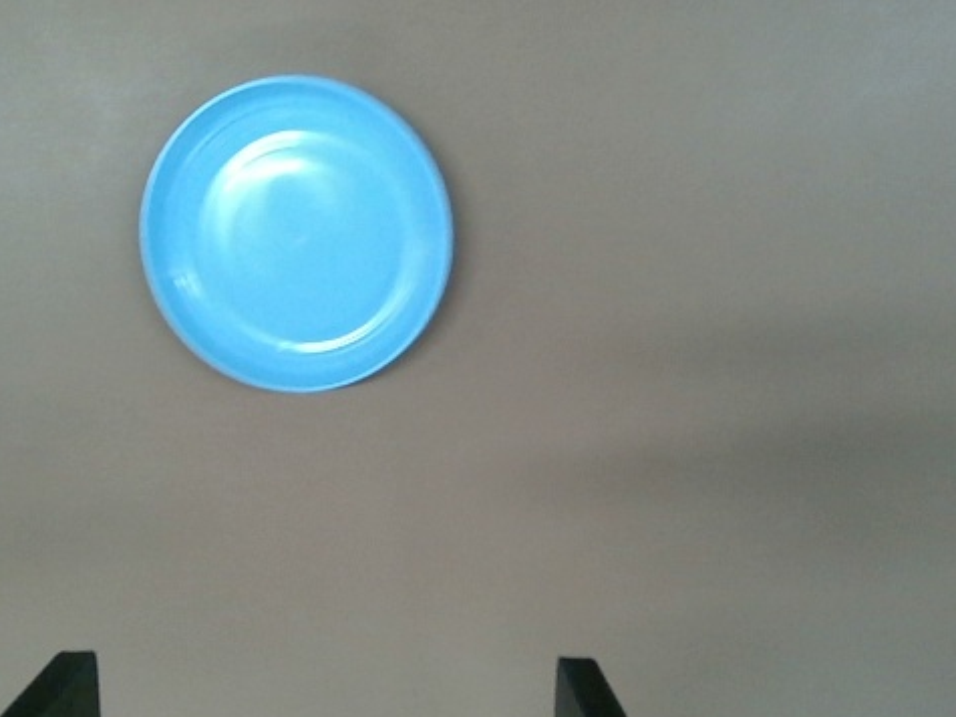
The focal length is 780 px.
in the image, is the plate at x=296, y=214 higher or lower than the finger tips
higher
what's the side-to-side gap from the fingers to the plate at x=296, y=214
4.4 centimetres to the left
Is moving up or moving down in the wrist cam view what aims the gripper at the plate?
up
